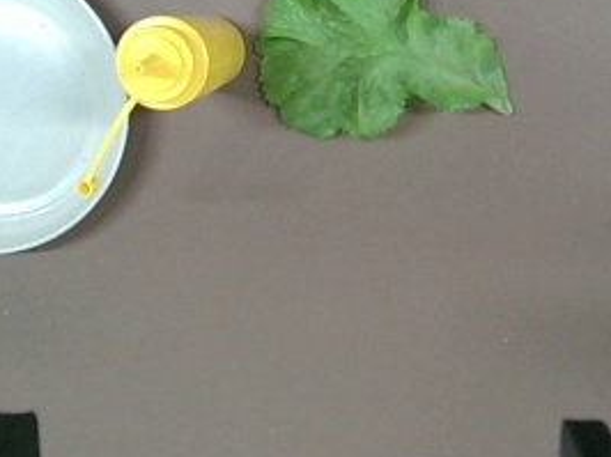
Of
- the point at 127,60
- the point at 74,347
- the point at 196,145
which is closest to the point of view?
the point at 127,60

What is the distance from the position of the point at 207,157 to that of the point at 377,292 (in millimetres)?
145

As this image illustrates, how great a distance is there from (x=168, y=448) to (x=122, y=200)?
0.179m

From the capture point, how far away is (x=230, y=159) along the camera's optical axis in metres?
0.596

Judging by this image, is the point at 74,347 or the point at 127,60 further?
the point at 74,347

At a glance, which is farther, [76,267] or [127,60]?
[76,267]

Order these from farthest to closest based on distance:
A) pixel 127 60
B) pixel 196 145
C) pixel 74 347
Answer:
1. pixel 74 347
2. pixel 196 145
3. pixel 127 60

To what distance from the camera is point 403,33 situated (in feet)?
1.786

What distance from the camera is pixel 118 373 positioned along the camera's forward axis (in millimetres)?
643

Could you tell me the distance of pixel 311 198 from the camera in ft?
1.954

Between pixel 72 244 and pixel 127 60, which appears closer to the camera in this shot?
pixel 127 60

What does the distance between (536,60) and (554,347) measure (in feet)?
0.634

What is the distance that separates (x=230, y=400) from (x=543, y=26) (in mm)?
330

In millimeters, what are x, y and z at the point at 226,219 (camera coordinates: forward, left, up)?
(606, 52, 8)

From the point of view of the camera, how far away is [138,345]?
63.6 centimetres

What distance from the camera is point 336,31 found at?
1.794 feet

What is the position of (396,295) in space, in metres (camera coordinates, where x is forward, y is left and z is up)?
(0.605, -0.062, -0.043)

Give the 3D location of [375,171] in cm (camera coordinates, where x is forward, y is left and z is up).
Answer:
(58.6, -4.7, 3.9)

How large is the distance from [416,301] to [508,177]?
104 mm

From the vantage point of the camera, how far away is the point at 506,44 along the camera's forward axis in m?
0.557

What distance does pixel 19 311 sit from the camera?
2.101 feet

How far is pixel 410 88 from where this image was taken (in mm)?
547

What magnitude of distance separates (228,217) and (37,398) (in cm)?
19.1
